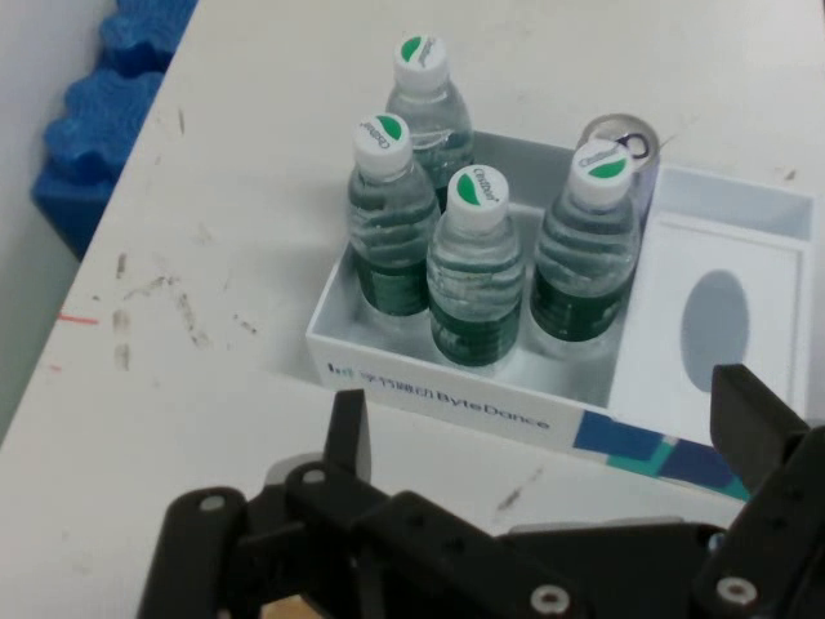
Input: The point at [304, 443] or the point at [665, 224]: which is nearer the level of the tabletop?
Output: The point at [304, 443]
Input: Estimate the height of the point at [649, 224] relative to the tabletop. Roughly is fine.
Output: 0.08 m
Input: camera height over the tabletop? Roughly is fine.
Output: 0.51 m
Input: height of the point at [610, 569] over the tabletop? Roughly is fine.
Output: 0.39 m
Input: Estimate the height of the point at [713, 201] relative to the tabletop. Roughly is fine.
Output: 0.06 m
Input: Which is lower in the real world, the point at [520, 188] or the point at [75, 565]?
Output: The point at [75, 565]
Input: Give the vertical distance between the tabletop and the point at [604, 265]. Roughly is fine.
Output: 0.13 m
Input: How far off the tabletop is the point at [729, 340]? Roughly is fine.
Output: 0.07 m
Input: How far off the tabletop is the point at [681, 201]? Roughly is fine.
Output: 0.06 m
